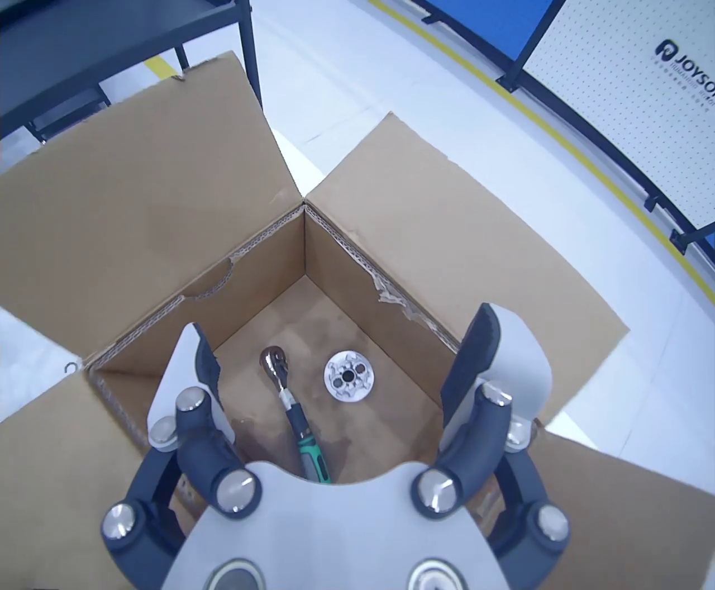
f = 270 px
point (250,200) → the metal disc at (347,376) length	21.2 centimeters
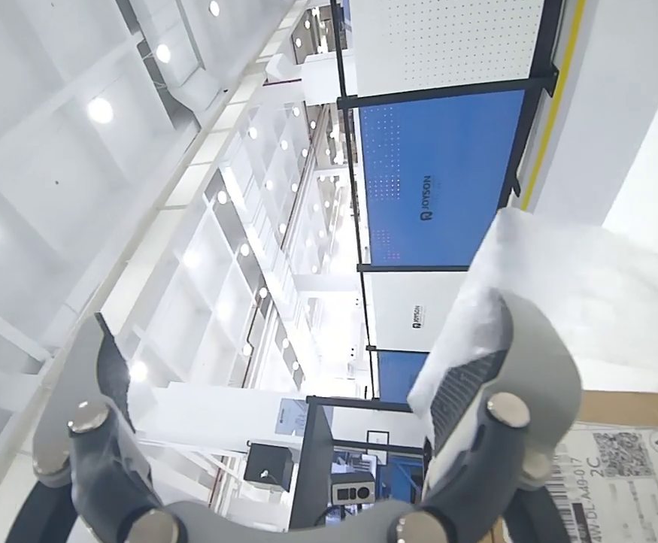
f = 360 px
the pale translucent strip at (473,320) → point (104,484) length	8.9 centimeters
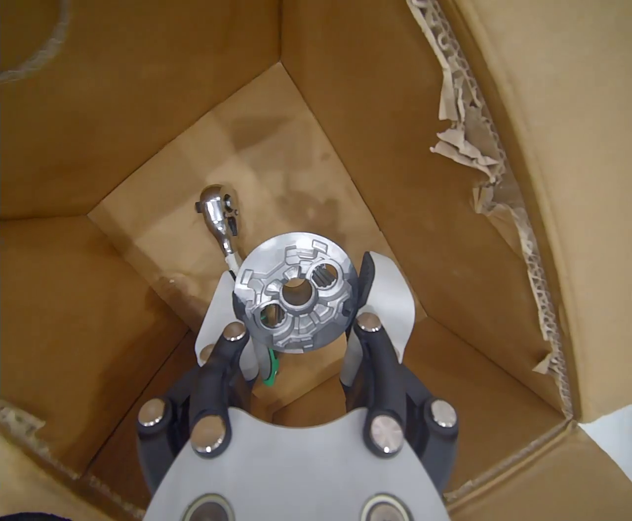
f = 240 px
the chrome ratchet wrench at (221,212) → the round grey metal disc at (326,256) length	11.6 centimeters
